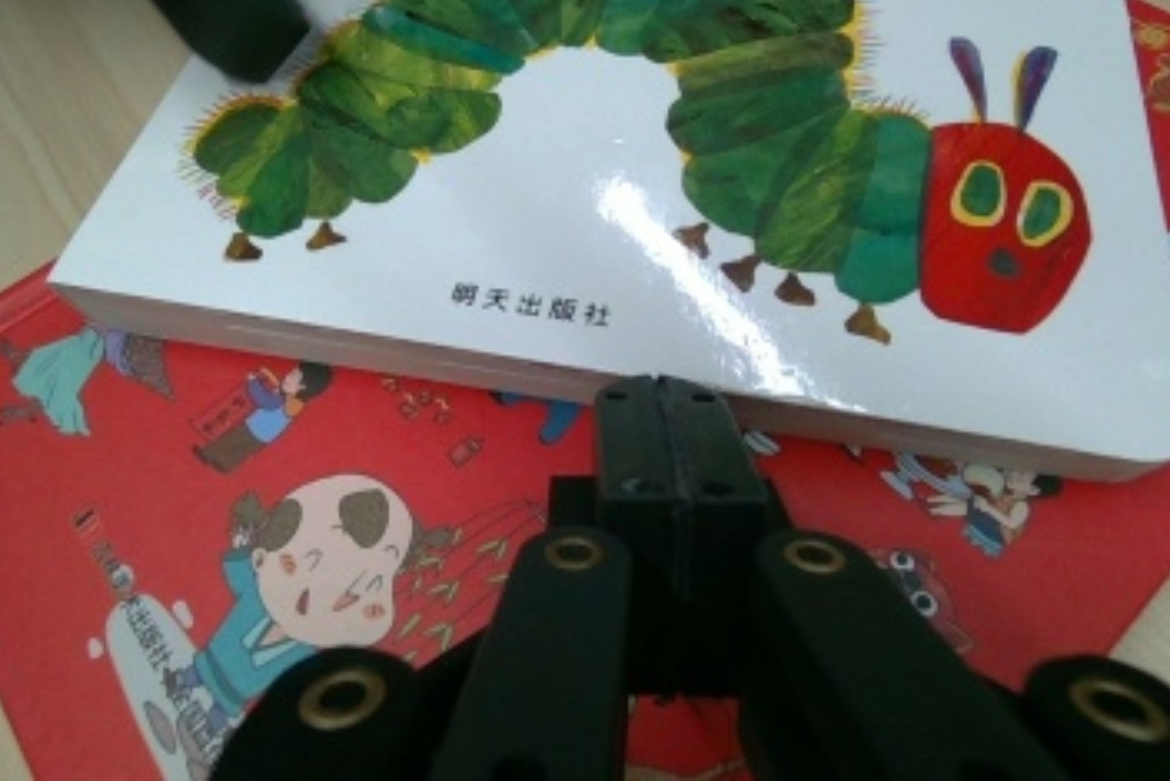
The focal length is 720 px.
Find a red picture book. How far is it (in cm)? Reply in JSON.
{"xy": [211, 510], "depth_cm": 11.6}
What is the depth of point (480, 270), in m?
0.104
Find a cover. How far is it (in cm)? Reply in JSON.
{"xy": [786, 191], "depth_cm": 11.0}
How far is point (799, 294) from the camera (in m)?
0.100
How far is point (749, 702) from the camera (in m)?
0.073
